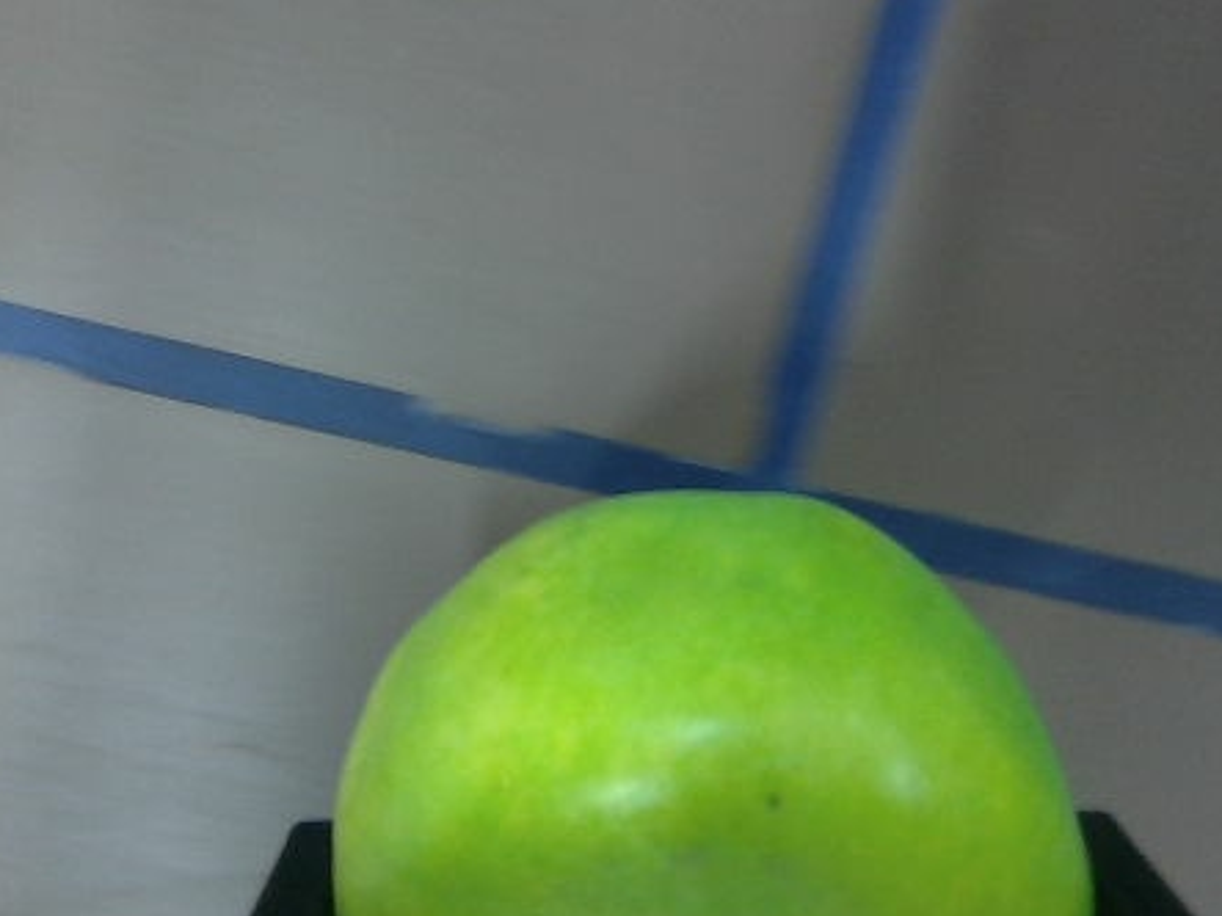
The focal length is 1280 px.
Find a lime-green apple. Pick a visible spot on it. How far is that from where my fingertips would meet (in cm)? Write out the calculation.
Where the fingertips would meet: pixel (694, 858), depth ≈ 16.0 cm
Lime-green apple: pixel (702, 782), depth ≈ 11.5 cm
Forward = object depth − fingertip depth = 11.5 − 16.0 = -4.5 cm
Right of the fingertips ≈ -0.3 cm
Down from the fingertips ≈ -2.3 cm
Total distance = √(forward² + right² + down²) = √((-4.5)² + (-0.3)² + (-2.3)²) = 5.1 cm
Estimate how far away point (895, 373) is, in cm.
22.5
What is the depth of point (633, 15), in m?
0.215
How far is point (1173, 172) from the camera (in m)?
0.220
